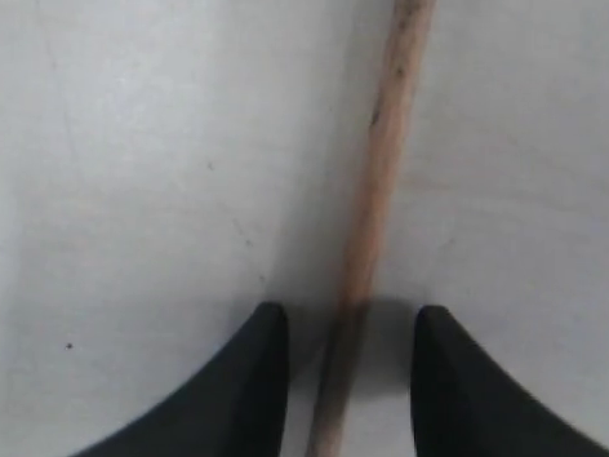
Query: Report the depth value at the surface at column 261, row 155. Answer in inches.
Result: 4.5in
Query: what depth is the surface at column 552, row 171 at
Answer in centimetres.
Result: 11.2cm
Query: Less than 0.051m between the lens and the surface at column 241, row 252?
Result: No
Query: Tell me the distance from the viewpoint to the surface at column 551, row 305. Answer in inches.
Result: 4.8in
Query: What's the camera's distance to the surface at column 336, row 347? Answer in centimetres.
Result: 12.3cm
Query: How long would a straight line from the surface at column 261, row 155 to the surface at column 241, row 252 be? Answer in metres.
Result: 0.019m
